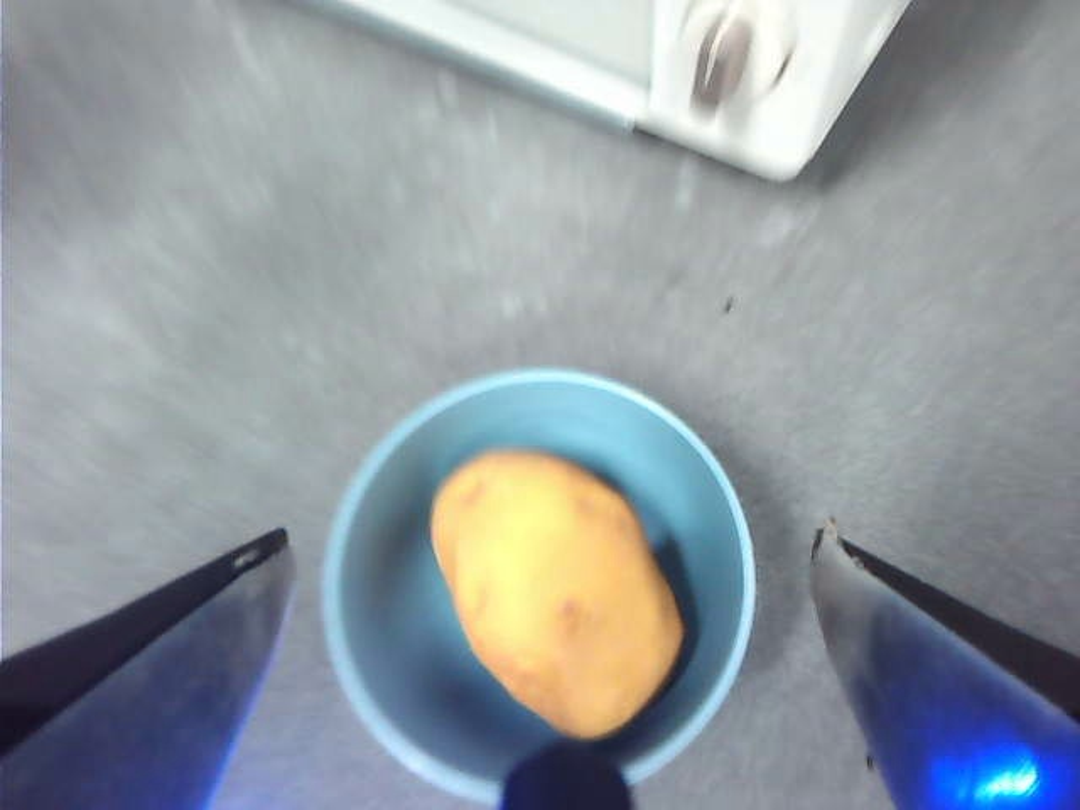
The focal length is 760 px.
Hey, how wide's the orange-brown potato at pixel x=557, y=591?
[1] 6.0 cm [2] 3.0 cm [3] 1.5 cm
1
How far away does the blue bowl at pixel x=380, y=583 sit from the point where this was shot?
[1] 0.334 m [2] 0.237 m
2
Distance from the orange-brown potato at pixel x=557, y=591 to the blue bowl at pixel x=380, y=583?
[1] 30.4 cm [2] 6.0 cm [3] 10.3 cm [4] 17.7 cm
2
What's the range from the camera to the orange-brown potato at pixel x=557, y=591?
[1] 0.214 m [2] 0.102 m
1
